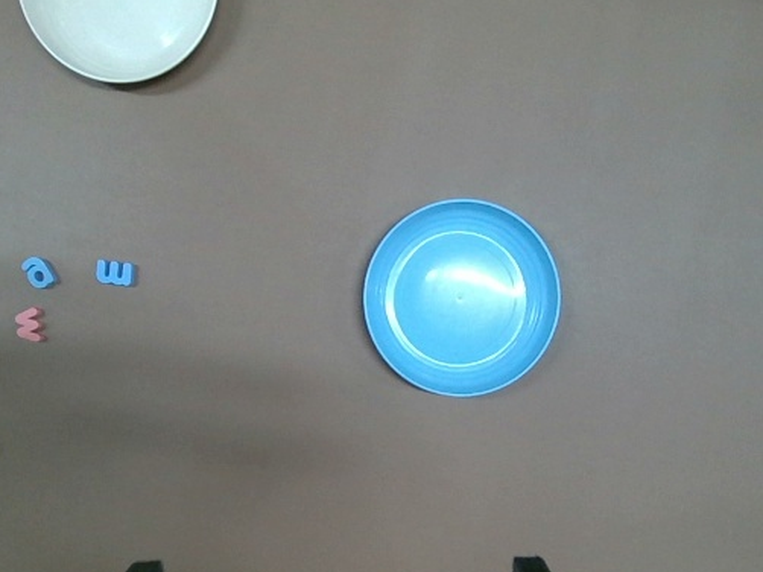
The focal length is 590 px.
Operator: The blue plate — how wide is it in reality?
Robot: It's about 7.7 inches across.
